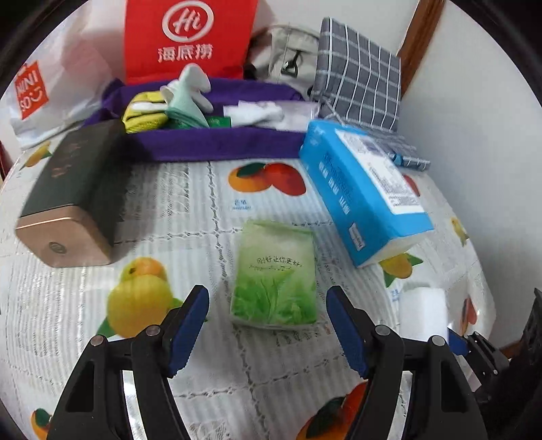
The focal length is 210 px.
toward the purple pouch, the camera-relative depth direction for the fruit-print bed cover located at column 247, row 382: farther
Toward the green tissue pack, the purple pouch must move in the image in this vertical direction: down.
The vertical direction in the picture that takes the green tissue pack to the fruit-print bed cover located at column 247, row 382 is down.
